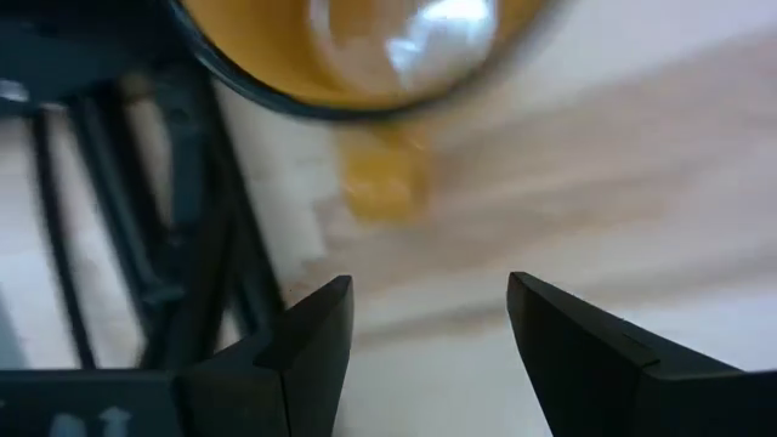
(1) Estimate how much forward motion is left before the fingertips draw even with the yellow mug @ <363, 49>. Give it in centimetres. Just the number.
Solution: 10.5
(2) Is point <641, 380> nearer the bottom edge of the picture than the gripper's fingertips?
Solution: yes
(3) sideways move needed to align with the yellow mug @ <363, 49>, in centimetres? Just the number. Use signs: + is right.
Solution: -2.4
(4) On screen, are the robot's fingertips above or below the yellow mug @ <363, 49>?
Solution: below
